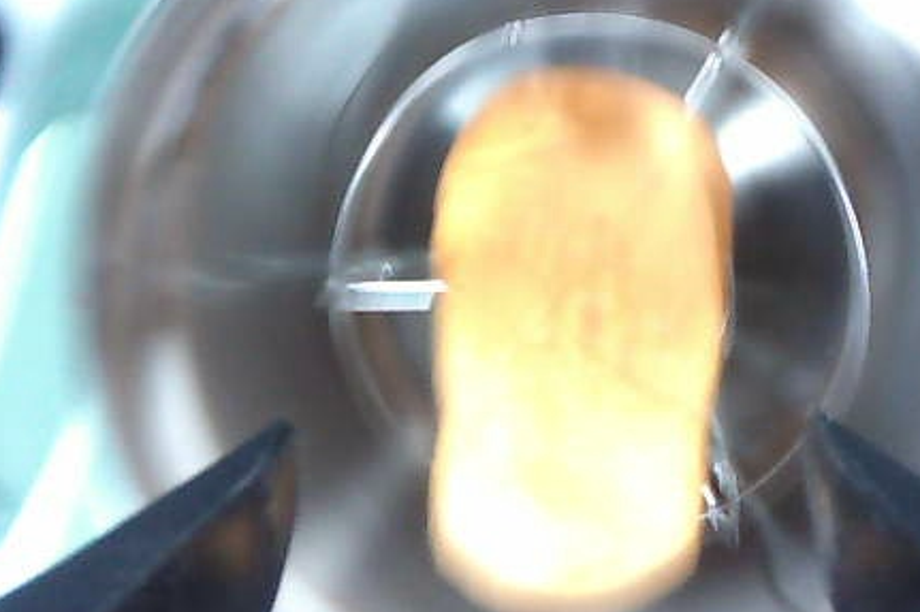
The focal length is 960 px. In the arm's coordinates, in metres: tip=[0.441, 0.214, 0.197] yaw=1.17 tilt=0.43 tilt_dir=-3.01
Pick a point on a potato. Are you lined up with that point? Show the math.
Potato: at (583, 203)
Going straight down, the gripper lands at: (598, 407)
Gap right in the image ≈ -0.004 m
Gap up in the image ≈ 0.033 m
Image right, in the arm's axes = (cos(yaw), sin(yaw)) = (cos(1.17), sin(1.17)) = (0.390, 0.921)
Image up, in the arm's axes = (-sin(yaw), cos(yaw)) = (-0.921, 0.390)
Move = gap right · image right + gap up · image up = -0.004 · (0.390, 0.921) + 0.033 · (-0.921, 0.390) = (-0.032, 0.009) m
New position = tip + move = (0.441, 0.214) + (-0.032, 0.009) = (0.409, 0.223) m
Length of the move = √((-0.032)² + 0.009²) = 0.033 m
Lined up (within 0.02 m)? 0.033 ≥ 0.02, so no
